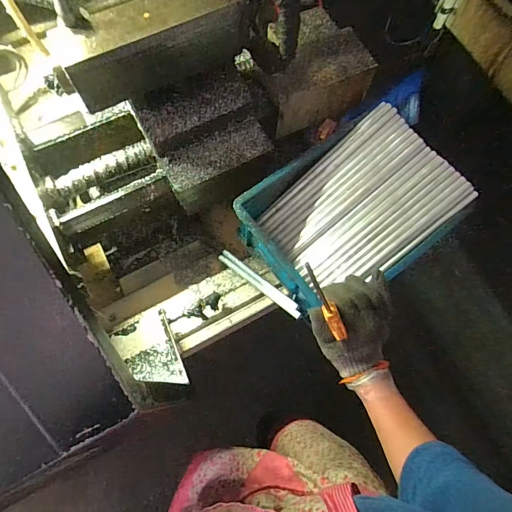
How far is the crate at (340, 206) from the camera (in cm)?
64.5
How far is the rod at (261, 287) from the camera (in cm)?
69.3
